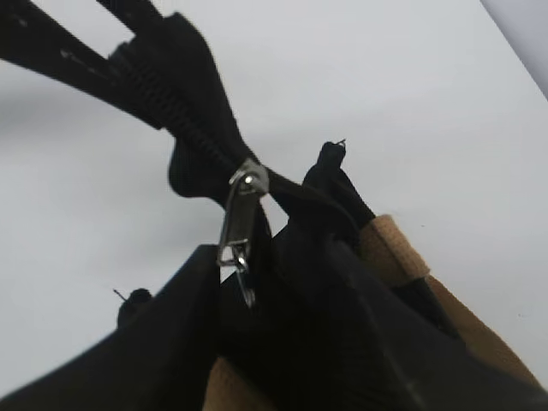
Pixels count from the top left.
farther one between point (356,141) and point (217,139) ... point (356,141)
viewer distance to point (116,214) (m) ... 0.346
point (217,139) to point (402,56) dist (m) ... 0.374
